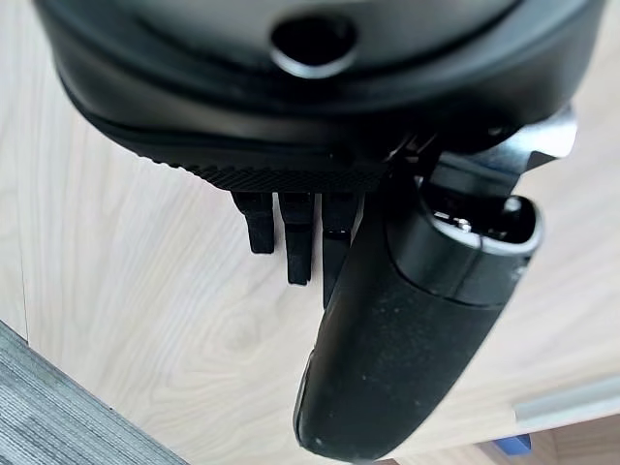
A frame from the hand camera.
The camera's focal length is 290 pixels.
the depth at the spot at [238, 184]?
Around 8.4 centimeters.
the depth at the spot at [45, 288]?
Around 30.1 centimeters.
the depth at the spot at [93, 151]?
Around 18.0 centimeters.
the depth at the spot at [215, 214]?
Around 17.5 centimeters.
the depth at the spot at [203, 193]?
Around 16.9 centimeters.
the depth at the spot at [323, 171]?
Around 6.9 centimeters.
